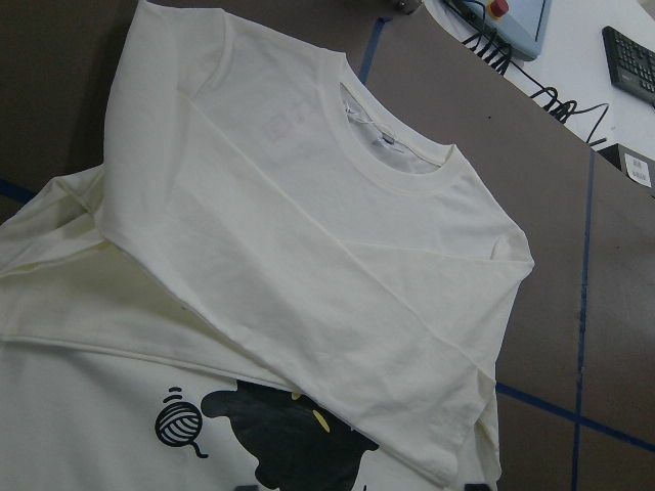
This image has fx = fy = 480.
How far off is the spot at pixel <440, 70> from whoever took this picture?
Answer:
Approx. 57.6 centimetres.
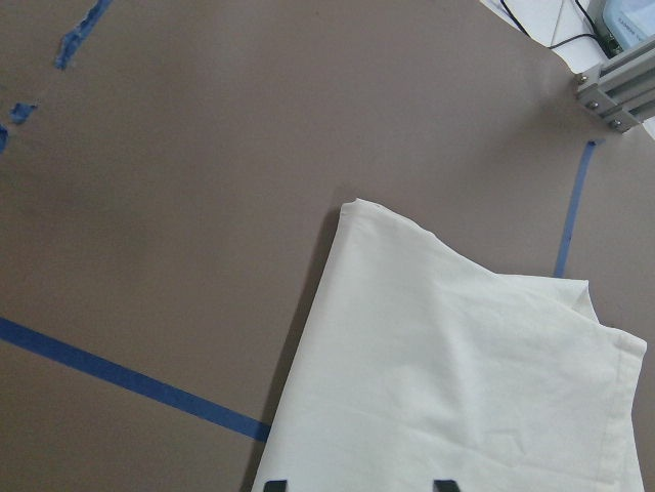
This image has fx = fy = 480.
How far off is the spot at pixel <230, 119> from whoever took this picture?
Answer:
Approx. 31.6 centimetres.
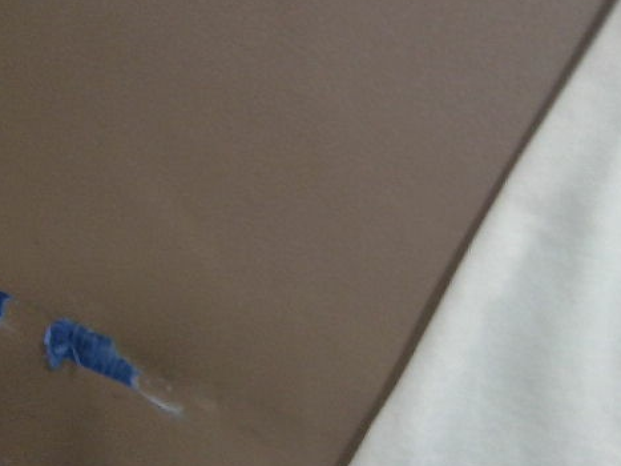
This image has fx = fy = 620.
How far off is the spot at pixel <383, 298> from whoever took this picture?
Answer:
Approx. 14.0 centimetres.
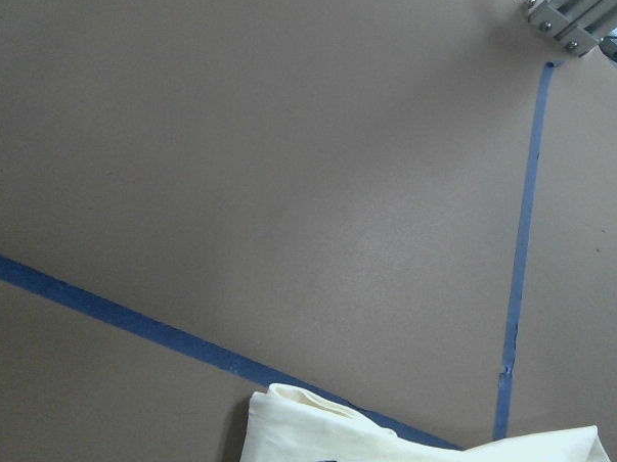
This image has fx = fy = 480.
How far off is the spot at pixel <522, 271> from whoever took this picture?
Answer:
Approx. 33.5 centimetres.
